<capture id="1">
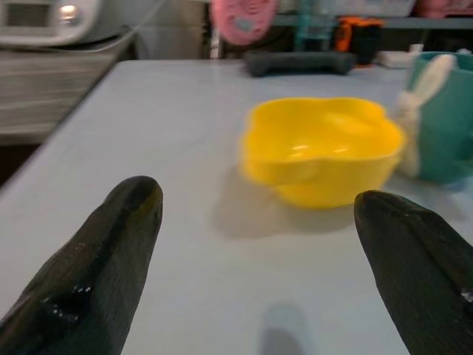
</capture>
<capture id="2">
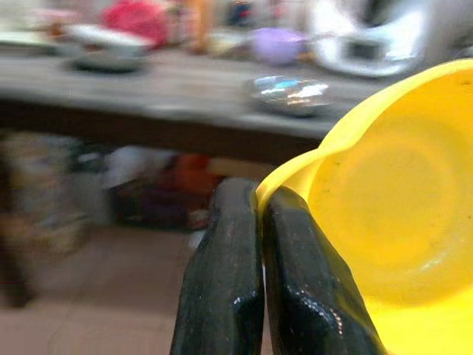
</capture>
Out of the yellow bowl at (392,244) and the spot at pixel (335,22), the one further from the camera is the spot at pixel (335,22).
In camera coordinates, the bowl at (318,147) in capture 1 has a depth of 26.4 centimeters.
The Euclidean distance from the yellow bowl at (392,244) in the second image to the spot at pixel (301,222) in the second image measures 9.3 centimeters.
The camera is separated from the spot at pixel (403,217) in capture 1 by 7.6 centimeters.
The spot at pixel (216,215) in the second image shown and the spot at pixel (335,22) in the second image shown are 88.6 centimeters apart.
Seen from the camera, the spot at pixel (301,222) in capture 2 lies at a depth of 7.2 centimeters.
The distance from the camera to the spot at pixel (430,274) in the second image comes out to 14.1 centimeters.
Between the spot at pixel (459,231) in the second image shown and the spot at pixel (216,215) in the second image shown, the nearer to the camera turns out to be the spot at pixel (216,215) in the second image shown.
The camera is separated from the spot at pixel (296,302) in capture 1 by 15.7 centimeters.
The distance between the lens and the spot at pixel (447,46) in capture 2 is 93.2 centimeters.
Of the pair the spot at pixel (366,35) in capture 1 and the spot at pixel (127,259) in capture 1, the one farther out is the spot at pixel (366,35) in capture 1.
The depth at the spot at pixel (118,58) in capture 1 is 64.7 centimeters.
